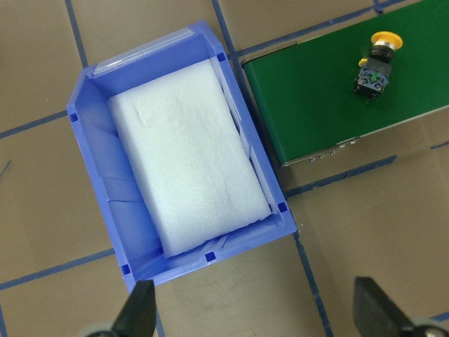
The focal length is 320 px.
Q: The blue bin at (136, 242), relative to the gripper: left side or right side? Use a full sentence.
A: With respect to the fingers, the blue bin at (136, 242) is located on the left.
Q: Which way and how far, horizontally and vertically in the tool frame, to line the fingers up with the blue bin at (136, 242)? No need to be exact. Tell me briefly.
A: Go 12 cm left and 6 cm down.
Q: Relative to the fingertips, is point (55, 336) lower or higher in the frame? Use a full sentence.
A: In the frame, point (55, 336) appears lower than the fingertips.
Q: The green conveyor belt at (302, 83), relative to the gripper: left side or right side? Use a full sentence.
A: With respect to the fingers, the green conveyor belt at (302, 83) is located on the right.
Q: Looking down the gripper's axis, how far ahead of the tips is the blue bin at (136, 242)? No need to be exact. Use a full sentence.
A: Projected onto the approach axis, the distance from the fingertips to the blue bin at (136, 242) comes to 24 cm.
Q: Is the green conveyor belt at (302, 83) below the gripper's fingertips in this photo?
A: No.
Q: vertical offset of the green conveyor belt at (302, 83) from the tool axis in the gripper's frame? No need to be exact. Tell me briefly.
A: Shift 14 cm up.
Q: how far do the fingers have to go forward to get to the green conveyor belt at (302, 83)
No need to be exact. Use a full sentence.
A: Ignoring sideways offset, the green conveyor belt at (302, 83) is ahead of the fingertips along the gripper's axis by 29 cm.
